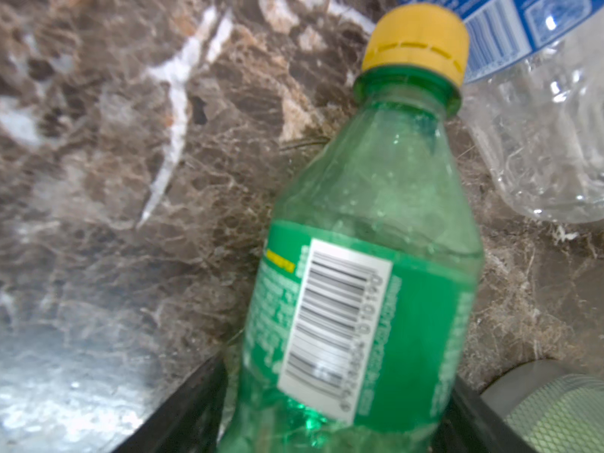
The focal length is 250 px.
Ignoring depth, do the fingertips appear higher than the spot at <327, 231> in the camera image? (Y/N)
N.

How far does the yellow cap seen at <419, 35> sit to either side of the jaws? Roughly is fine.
Just about 1 in to the right.

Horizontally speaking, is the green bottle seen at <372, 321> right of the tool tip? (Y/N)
Y.

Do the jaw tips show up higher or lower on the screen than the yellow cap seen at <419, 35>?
The jaw tips are lower in the shot.

